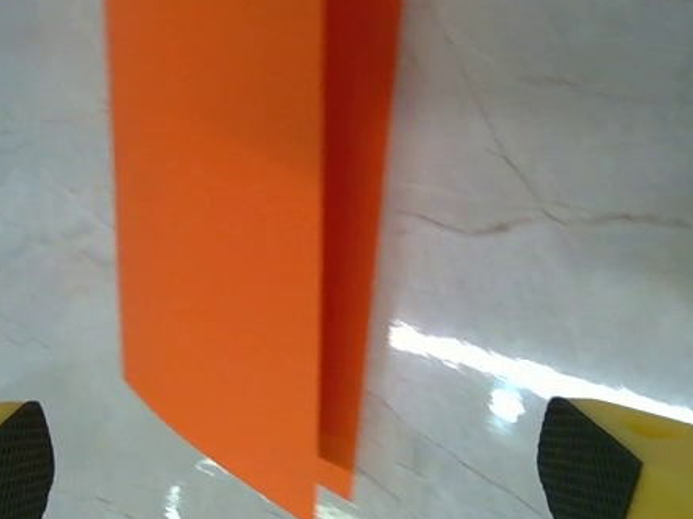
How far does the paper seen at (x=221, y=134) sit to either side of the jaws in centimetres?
left: 1.9 cm
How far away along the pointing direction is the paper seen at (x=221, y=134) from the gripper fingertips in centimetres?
approximately 9.4 cm
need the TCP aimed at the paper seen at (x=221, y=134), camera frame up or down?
up
